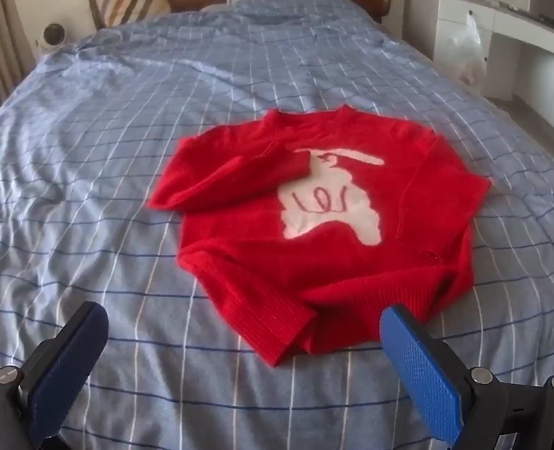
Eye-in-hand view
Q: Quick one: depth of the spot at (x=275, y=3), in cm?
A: 131.4
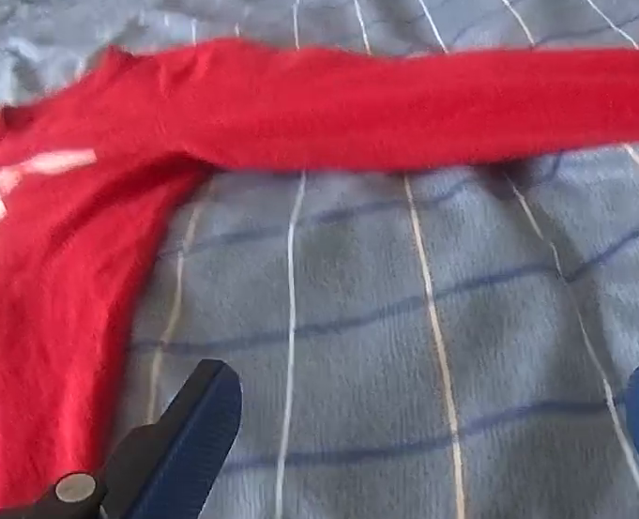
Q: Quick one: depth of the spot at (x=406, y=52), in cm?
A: 34.0
